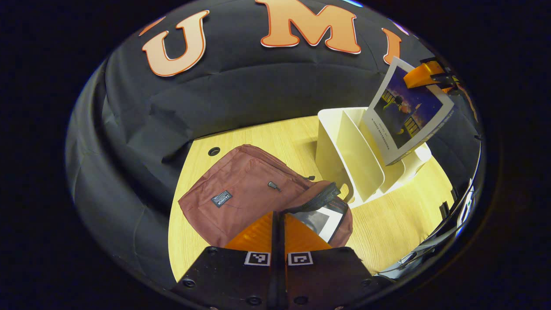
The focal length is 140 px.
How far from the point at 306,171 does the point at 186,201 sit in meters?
0.367

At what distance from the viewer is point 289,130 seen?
60.5 centimetres

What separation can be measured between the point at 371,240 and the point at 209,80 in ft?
2.434

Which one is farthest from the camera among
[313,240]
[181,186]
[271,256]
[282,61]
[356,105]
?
[356,105]

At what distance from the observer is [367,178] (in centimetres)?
29.0

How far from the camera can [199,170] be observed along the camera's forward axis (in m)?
0.502

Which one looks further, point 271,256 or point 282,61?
point 282,61

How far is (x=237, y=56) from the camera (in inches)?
12.82

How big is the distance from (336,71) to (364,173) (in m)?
0.432

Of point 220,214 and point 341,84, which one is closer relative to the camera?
point 220,214

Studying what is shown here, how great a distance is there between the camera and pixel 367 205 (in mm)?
302

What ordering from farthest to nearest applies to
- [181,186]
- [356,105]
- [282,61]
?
[356,105] → [181,186] → [282,61]

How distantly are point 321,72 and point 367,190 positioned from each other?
1.542 ft

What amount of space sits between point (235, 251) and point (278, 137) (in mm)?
540

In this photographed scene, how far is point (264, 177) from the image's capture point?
0.338 metres

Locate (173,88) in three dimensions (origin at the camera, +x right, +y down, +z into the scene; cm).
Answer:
(-39.5, -29.6, 37.6)

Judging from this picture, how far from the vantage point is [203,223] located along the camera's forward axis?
0.808 ft

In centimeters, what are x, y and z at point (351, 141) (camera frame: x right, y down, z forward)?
(21.2, -4.3, 34.7)

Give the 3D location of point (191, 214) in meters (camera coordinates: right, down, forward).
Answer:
(-0.189, 0.151, 0.248)

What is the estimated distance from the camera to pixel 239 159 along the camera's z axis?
1.198ft

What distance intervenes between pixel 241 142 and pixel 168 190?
50.1 cm

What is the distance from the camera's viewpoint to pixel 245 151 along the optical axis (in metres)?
0.372
